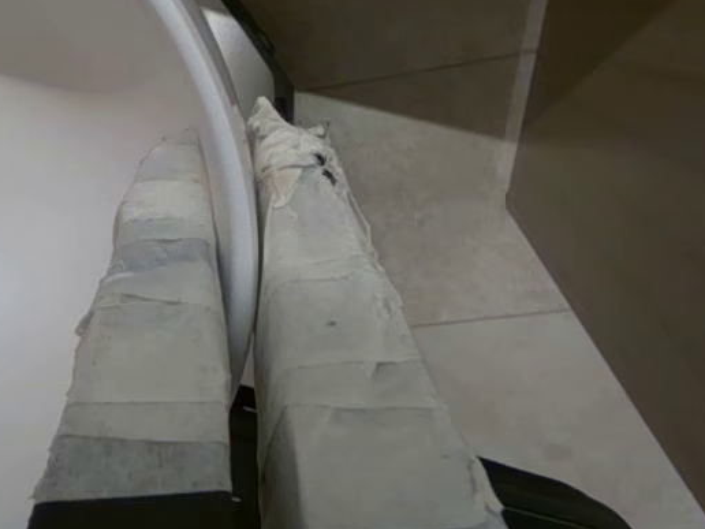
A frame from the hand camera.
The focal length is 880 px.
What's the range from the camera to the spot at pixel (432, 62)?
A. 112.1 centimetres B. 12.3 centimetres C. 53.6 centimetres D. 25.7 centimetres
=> A.
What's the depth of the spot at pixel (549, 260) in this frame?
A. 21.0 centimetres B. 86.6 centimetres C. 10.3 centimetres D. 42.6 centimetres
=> B.
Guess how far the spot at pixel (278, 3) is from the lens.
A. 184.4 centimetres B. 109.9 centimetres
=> B.
